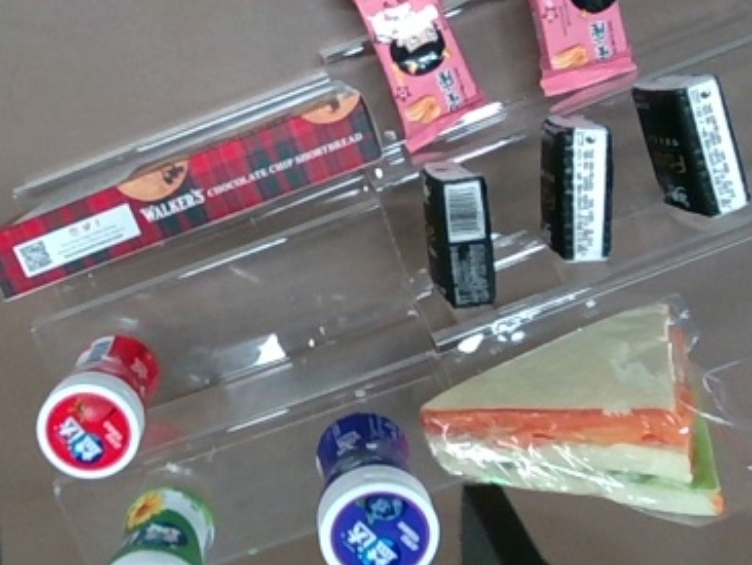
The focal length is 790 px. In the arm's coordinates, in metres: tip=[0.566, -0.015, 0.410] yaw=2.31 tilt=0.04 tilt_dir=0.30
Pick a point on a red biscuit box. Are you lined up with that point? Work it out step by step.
Red biscuit box: at (177, 206)
Going straight down, the gripper lands at: (285, 200)
Offset right in the picture ≈ -0.060 m
Offset up in the picture ≈ 0.011 m
Picture right, in the arm's axes = (cos(yaw), sin(yaw)) = (cos(2.31), sin(2.31)) = (-0.674, 0.739)
Picture up, in the arm's axes = (-sin(yaw), cos(yaw)) = (-0.739, -0.674)
Move = offset right × picture right + offset up × picture up = -0.060 × (-0.674, 0.739) + 0.011 × (-0.739, -0.674) = (0.032, -0.052) m
Target = tip + move = (0.566, -0.015) + (0.032, -0.052) = (0.598, -0.067) m
Length of the move = √(0.032² + (-0.052)²) = 0.061 m
Lined up (within 0.02 m)? 0.061 ≥ 0.02, so no
